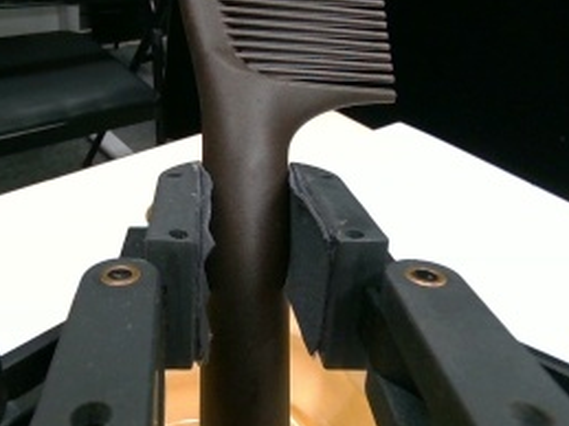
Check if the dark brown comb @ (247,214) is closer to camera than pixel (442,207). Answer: yes
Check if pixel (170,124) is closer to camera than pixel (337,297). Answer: no
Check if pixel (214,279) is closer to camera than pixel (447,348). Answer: no
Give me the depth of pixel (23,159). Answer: around 51.8 in
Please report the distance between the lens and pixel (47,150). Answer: around 54.0 in
